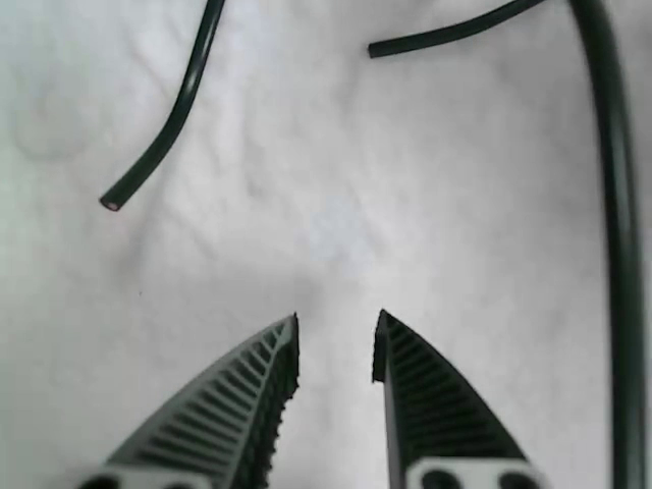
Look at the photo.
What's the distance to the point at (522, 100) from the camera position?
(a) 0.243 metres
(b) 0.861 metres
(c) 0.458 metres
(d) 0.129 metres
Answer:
(d)
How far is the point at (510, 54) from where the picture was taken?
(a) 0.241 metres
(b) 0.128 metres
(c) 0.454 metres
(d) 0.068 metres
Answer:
(b)
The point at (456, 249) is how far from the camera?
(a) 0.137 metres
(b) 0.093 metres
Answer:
(a)
